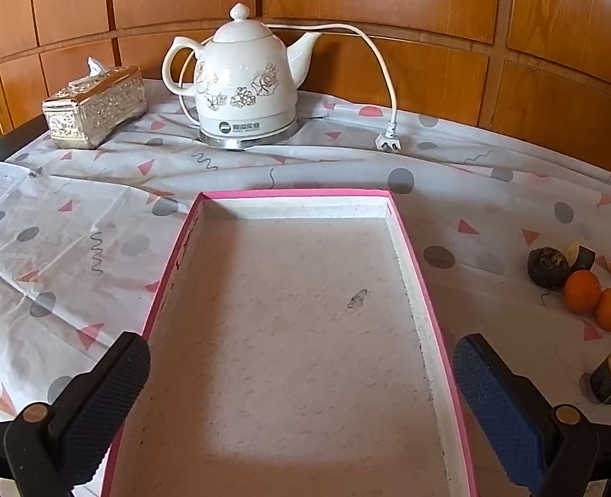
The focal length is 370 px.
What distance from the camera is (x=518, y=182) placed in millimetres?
382

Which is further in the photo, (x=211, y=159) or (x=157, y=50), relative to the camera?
(x=157, y=50)

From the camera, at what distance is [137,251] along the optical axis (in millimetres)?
317

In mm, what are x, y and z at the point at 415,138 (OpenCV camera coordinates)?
(162, -160, 501)

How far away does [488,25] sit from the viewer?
39.2 cm

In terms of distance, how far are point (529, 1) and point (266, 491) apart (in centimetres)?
59.6

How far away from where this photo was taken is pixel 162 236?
13.17 inches

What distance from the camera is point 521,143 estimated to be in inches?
18.08

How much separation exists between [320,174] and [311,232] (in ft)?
0.296

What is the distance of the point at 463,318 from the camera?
0.260 meters

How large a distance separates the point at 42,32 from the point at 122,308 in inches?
36.98

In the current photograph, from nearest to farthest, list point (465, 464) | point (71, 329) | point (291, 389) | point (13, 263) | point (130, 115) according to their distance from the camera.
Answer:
point (465, 464)
point (291, 389)
point (71, 329)
point (13, 263)
point (130, 115)

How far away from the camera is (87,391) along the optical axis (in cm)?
7.3

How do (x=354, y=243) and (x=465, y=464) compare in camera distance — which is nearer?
(x=465, y=464)

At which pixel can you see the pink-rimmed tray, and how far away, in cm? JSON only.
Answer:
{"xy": [303, 368], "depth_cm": 22.7}

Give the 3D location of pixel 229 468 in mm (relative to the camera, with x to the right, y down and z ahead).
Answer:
(-42, 123, 174)

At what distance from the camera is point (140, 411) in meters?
0.194

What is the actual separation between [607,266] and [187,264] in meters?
0.440
